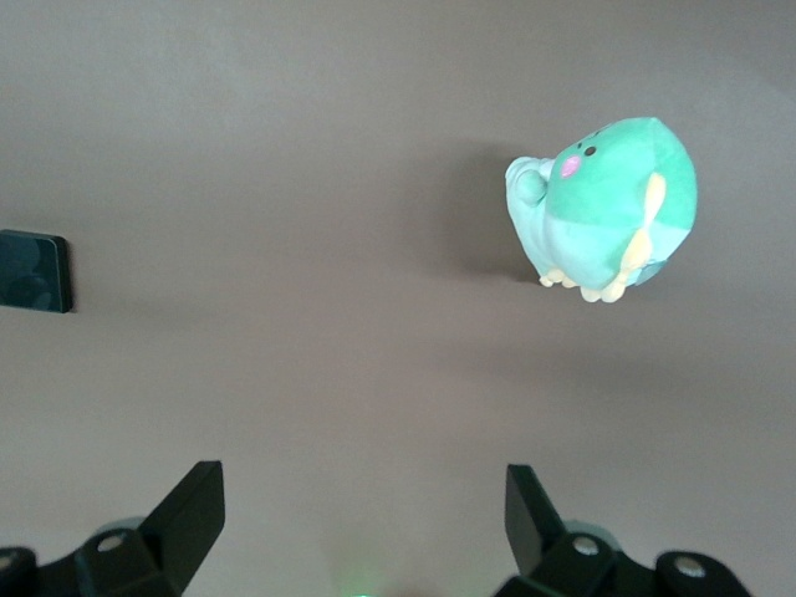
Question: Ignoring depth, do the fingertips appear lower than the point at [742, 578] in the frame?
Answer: No.

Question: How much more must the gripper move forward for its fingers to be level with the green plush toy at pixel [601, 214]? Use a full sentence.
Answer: In the gripper's forward direction, the gap from the tips to the green plush toy at pixel [601, 214] measures 17.5 cm.

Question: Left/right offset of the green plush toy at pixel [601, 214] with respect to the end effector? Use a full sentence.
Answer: Measured left/right from the fingertips, the green plush toy at pixel [601, 214] sits 14.9 cm right.

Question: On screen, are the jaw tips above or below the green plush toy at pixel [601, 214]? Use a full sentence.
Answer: In the image, the jaw tips are below the green plush toy at pixel [601, 214].

